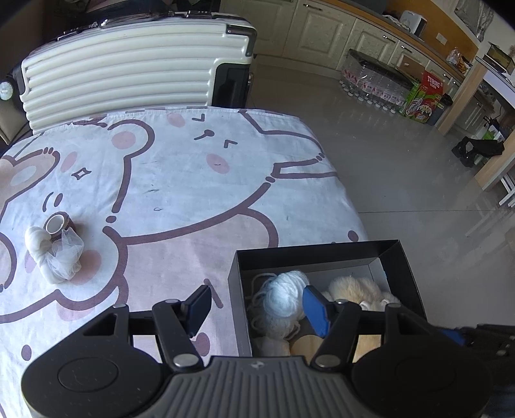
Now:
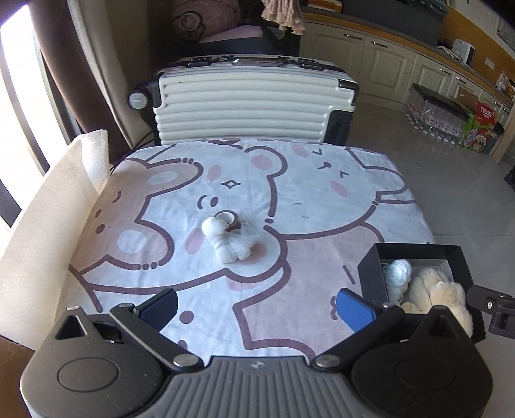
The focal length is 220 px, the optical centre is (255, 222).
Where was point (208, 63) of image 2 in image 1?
[78, 32]
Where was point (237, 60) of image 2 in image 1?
[106, 21]
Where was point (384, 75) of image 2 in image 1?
[315, 42]
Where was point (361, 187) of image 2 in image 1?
[252, 159]
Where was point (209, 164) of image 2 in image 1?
[66, 152]
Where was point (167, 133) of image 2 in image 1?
[35, 122]
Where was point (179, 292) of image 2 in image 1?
[18, 321]
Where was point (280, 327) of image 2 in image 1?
hidden
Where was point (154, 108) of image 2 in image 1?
[20, 96]
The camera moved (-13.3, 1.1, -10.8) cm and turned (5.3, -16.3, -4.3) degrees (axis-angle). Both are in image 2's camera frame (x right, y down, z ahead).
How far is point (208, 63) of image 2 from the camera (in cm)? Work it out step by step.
Match in image 1: (78, 32)
Lens distortion: too large to triangulate
Depth by eye ~ 41.8 cm
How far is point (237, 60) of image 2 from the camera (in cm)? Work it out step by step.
Match in image 1: (106, 21)
Lens distortion: too large to triangulate
Depth by eye ~ 40.8 cm
